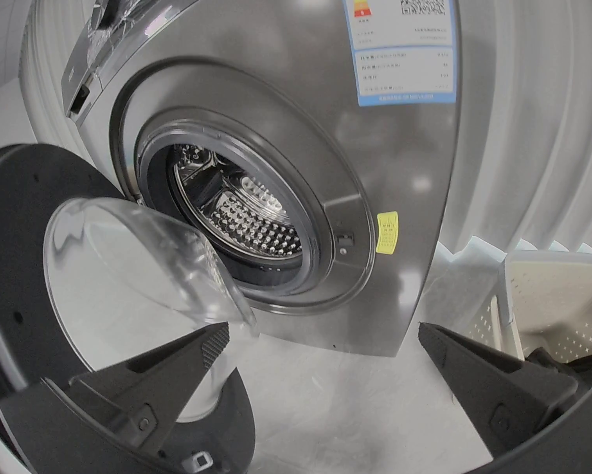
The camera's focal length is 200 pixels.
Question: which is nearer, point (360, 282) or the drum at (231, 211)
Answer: Point (360, 282)

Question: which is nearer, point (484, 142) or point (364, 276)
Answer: Point (364, 276)

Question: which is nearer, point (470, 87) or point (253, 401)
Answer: Point (470, 87)

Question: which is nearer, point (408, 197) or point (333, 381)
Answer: Point (408, 197)

